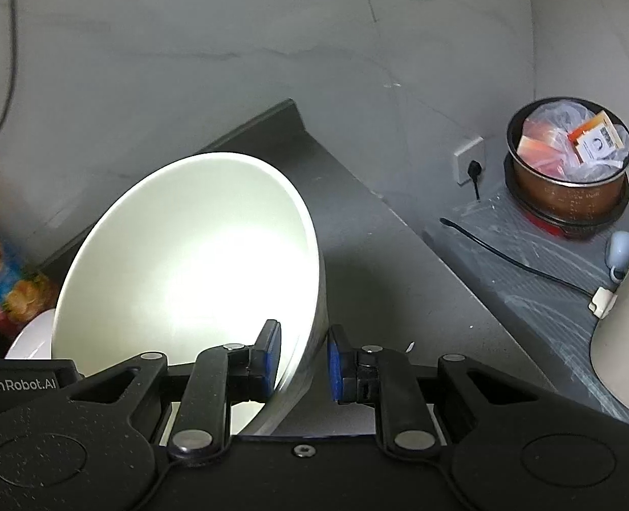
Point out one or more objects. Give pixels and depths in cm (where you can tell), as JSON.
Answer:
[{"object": "wall socket", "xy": [467, 156], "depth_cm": 70.4}, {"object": "cable", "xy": [513, 261]}, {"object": "bowl", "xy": [193, 260], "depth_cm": 19.3}]

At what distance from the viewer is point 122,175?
1.451 feet

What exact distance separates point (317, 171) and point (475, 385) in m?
0.391

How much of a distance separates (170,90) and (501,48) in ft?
1.919

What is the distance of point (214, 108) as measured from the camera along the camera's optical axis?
44.4cm

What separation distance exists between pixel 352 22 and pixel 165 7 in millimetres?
248

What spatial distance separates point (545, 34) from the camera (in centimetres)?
54.6

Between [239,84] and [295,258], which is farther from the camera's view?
[239,84]

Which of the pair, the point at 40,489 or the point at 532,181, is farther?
the point at 532,181

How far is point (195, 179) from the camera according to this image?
17.0 cm

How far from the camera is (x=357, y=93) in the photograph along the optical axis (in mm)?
519

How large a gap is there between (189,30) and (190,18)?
0.015 meters

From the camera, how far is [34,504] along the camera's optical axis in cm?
3.2

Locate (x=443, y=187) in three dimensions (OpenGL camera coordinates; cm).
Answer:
(26.7, 13.9, -73.9)

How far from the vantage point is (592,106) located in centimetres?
47.3

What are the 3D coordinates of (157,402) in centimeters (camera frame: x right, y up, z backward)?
(-3.6, -3.4, -7.7)

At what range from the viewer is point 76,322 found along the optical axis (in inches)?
6.15

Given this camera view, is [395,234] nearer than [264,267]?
No
